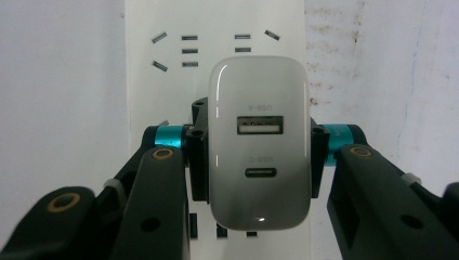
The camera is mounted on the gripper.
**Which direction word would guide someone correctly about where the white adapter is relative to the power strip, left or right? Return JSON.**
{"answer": "right"}

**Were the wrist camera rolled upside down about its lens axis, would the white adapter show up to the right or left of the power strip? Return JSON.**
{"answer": "left"}

